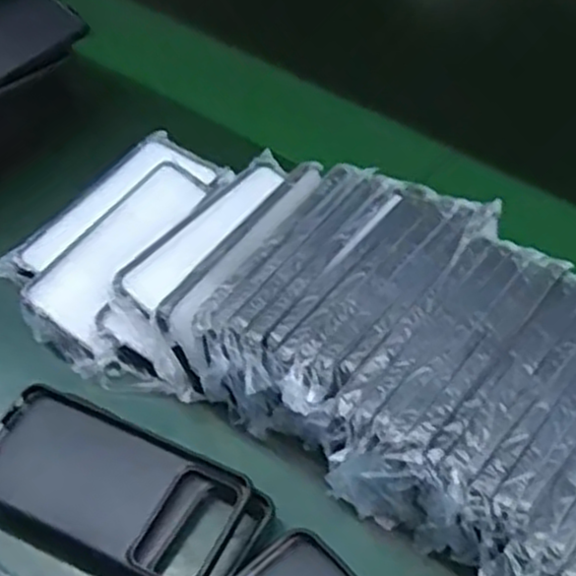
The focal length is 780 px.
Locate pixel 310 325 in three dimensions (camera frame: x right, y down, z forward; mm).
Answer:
(14, 23, 463)

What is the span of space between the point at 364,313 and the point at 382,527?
0.131m

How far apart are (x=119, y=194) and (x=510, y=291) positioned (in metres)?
0.306

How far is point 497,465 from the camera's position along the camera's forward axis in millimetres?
399

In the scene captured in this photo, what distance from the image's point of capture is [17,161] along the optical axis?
25.19 inches

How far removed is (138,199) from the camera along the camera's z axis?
1.974 feet

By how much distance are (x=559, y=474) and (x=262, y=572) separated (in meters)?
0.162

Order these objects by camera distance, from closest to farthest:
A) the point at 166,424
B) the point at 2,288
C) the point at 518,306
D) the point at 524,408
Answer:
1. the point at 524,408
2. the point at 518,306
3. the point at 166,424
4. the point at 2,288

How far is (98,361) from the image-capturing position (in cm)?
53.2

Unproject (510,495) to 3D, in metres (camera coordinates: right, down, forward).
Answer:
(0.115, 0.107, 0.391)

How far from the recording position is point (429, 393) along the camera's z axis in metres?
0.428

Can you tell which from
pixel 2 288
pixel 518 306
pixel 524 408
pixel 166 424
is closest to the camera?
pixel 524 408

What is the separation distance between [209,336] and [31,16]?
36.4 centimetres

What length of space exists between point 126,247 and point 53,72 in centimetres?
18.2

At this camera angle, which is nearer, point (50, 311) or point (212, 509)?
point (212, 509)

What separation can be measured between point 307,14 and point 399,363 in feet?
3.015

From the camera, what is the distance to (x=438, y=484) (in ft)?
1.316

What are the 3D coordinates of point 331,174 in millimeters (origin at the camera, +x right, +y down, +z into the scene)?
(30, -76, 541)

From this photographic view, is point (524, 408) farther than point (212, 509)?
No

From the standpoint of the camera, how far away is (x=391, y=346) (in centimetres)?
44.9

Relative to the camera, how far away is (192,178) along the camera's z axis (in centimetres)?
62.6

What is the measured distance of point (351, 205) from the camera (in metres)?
0.522

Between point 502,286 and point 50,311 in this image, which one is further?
point 50,311
